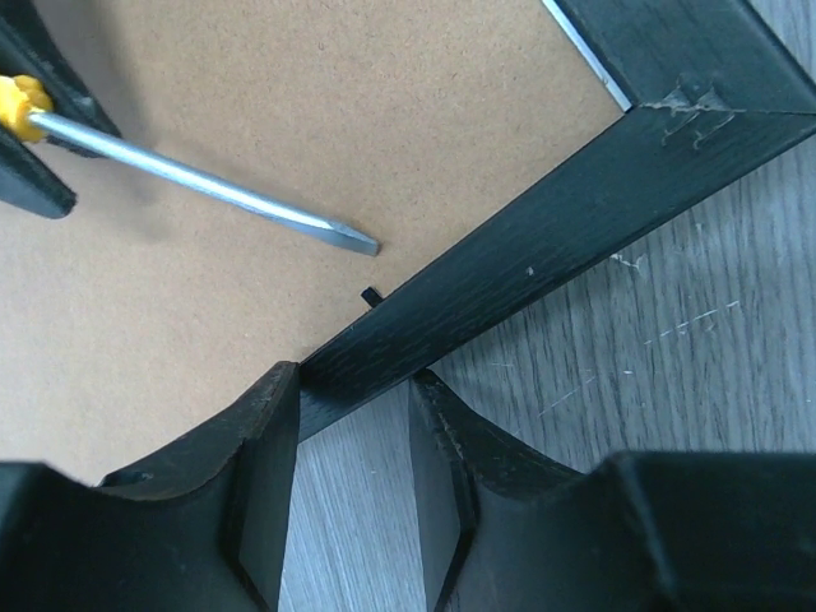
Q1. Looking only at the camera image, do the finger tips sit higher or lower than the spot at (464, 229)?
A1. The finger tips are lower in the camera image.

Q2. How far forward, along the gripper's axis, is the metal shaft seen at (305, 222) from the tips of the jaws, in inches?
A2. Estimated 0.8 inches.

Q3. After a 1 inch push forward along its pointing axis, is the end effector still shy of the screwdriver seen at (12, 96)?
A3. yes

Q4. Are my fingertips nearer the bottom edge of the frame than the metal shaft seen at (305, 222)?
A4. Yes.

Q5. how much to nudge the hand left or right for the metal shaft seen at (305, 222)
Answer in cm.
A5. Maybe 1.2 centimeters to the left.

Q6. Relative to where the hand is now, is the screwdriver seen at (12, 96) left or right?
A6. Left for the screwdriver seen at (12, 96).

